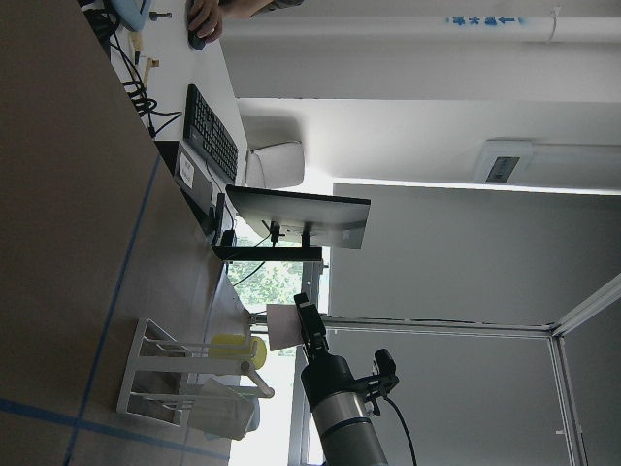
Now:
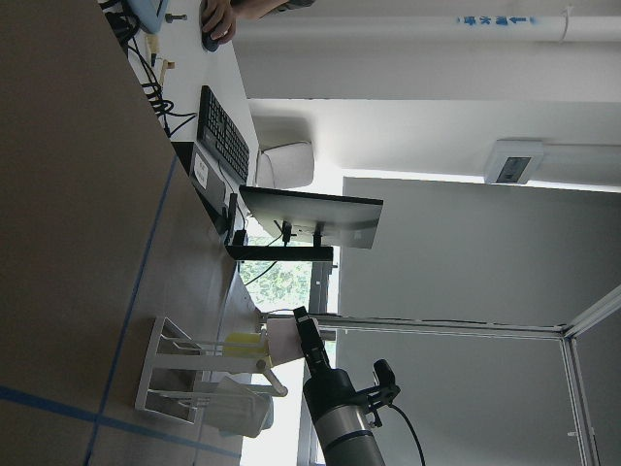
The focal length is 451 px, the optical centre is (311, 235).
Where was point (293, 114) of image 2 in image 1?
[283, 113]
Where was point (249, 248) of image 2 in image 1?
[237, 248]
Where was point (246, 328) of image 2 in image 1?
[235, 329]
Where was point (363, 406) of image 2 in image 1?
moved
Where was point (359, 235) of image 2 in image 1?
[347, 235]
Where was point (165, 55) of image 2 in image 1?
[149, 53]
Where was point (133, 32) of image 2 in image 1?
[113, 29]
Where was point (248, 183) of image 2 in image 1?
[237, 183]
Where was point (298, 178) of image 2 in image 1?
[288, 178]
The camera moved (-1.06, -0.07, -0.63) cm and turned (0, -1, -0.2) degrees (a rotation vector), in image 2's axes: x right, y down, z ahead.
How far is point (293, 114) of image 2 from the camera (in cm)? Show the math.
In image 1: (283, 113)
Lens distortion: small
With the camera's turn undone = (283, 113) rotated by (0, 1, 0.2) degrees = (291, 113)
Disparity in x = 291 - 293 = -2 px, too small to triangulate
Depth: about 238.1 cm
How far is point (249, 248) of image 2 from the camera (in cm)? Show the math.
In image 1: (237, 248)
Lens distortion: small
With the camera's turn undone = (237, 248) rotated by (0, 1, 0.2) degrees = (245, 248)
Disparity in x = 245 - 249 = -4 px, too small to triangulate
Depth: about 122.4 cm
